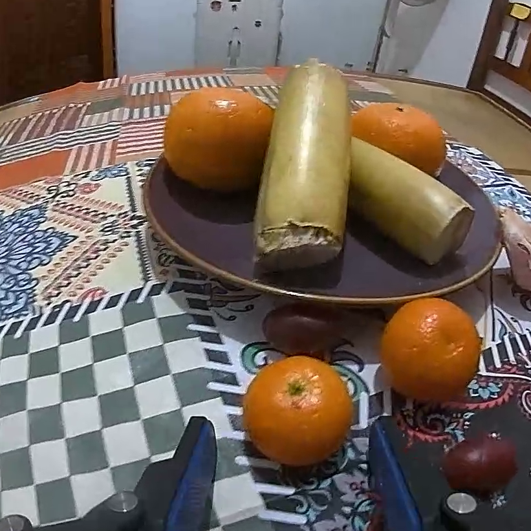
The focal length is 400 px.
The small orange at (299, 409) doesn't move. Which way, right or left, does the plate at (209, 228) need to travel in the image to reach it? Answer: right
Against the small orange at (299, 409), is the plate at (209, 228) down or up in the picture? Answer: up
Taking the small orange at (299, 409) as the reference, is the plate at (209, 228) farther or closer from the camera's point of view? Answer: farther
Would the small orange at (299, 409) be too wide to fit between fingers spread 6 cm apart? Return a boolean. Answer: false
